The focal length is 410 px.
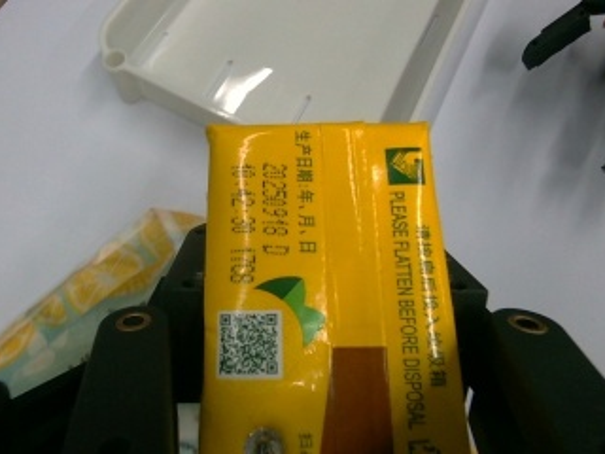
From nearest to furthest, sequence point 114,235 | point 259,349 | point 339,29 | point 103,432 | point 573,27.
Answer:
point 103,432 < point 259,349 < point 114,235 < point 573,27 < point 339,29

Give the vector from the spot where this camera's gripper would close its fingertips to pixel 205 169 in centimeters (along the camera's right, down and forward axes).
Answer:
(-6.5, -4.6, 15.6)

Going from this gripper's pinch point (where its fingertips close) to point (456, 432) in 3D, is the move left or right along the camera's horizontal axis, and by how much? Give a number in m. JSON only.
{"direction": "right", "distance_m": 0.025}

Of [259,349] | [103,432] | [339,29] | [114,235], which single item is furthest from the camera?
[339,29]

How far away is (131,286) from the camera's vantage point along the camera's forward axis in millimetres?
225

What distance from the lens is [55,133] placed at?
266mm

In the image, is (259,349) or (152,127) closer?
(259,349)

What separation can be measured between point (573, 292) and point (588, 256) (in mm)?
28

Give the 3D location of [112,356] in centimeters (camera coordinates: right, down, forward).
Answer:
(-3.0, 2.0, 6.1)

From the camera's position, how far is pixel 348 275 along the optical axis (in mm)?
74

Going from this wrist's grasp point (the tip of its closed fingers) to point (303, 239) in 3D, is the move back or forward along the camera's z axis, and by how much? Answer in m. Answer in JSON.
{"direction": "back", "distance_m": 0.039}

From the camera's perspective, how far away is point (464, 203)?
0.282 m

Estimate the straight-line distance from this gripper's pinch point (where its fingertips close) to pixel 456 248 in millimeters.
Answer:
187

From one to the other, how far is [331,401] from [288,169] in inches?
1.64

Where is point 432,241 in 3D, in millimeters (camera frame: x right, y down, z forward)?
(24, 3, 78)

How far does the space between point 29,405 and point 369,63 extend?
12.04 inches

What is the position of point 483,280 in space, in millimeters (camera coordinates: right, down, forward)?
(113, 34, 268)

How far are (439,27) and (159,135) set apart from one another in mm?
219

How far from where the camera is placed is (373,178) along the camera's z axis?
7.9cm

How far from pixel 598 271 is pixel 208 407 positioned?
294 mm

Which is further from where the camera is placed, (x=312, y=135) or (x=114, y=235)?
(x=114, y=235)

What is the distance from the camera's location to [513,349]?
0.220 ft

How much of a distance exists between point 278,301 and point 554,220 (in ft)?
0.900

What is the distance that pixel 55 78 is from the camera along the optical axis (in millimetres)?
280

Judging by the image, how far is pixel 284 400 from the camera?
2.66 inches

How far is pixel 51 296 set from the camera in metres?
0.227
